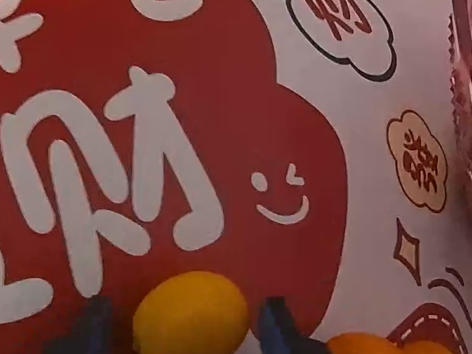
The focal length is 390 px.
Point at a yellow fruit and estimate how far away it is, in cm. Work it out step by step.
Location: (191, 321)
Edges: (132, 322), (247, 322)
Span in pixels = 247 - 132 = 115 px
Actual span ~ 3.4 cm
Depth = focal length * actual span / span in pixels = 390 * 3.4 / 115 = 11.5 cm
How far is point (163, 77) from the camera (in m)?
0.150
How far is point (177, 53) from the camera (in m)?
0.153
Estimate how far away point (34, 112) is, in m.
0.134
